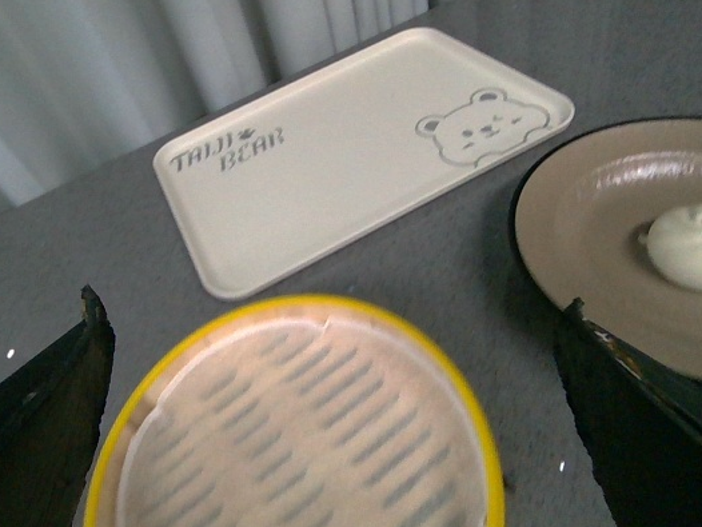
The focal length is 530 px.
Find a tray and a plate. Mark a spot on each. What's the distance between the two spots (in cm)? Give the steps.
Tray: pixel (282, 180), depth ≈ 54.9 cm
Plate: pixel (308, 411), depth ≈ 33.2 cm
Difference in the image plane ≈ 16.0 cm
Depth difference = 54.9 - 33.2 = 21.7 cm
Distance = √(difference in the image plane² + depth difference²) = √(16.0² + 21.7²) = 27.0 cm
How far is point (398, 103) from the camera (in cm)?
59.5
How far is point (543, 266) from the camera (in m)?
0.349
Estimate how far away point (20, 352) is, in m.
0.475
